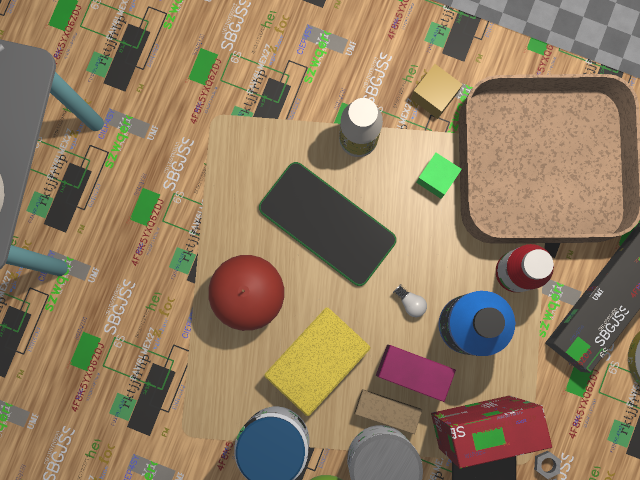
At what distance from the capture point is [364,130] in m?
1.024

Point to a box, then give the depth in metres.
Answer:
(491, 430), 0.936 metres

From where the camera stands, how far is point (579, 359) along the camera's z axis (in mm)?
1070

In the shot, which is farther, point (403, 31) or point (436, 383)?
point (403, 31)

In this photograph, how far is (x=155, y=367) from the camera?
3.647 ft

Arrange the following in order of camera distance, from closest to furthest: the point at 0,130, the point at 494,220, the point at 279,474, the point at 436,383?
the point at 0,130 < the point at 279,474 < the point at 436,383 < the point at 494,220

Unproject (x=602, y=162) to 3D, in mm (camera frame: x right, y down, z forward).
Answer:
(324, -89, 1130)

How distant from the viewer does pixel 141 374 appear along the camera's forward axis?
1111 millimetres

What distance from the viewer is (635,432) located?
3.619 feet

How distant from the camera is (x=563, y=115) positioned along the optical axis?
1.135 metres

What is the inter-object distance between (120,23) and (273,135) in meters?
0.224

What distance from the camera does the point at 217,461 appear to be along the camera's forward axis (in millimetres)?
1101

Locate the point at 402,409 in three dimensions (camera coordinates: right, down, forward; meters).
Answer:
(0.091, 0.187, 1.083)

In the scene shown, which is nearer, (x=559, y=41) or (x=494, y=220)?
(x=494, y=220)

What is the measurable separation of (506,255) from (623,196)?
16.2 centimetres

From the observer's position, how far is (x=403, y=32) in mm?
1150

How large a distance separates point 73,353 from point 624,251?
0.626 m

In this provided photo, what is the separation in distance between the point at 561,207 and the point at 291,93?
337 millimetres
